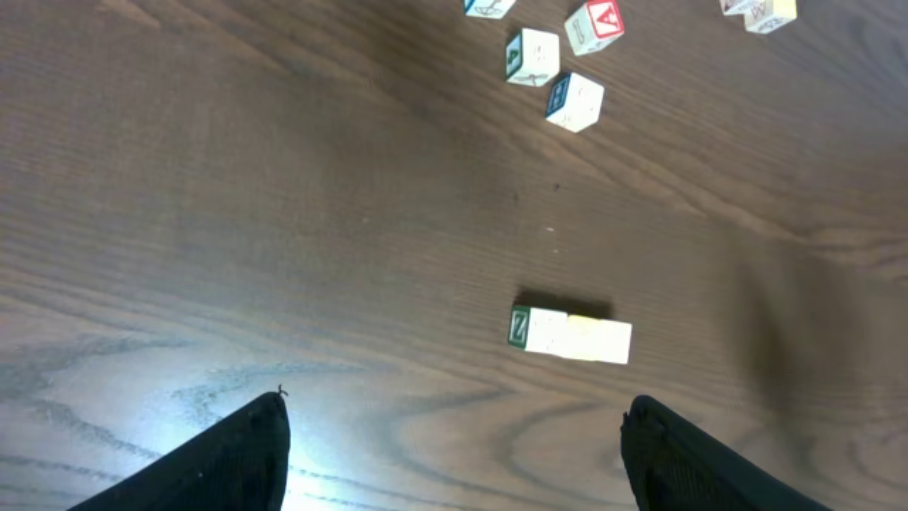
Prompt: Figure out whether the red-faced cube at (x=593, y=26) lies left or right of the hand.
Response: Right

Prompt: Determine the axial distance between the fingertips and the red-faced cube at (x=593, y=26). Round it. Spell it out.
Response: Thirty-three centimetres

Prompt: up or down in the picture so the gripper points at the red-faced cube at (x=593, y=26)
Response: Up

